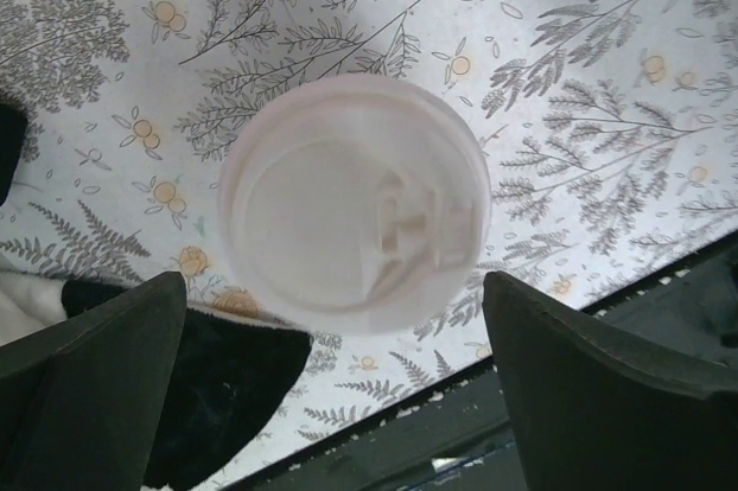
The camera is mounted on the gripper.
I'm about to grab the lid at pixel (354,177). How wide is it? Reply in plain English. 3.4 inches
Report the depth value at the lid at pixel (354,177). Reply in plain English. Close to 6.1 inches.
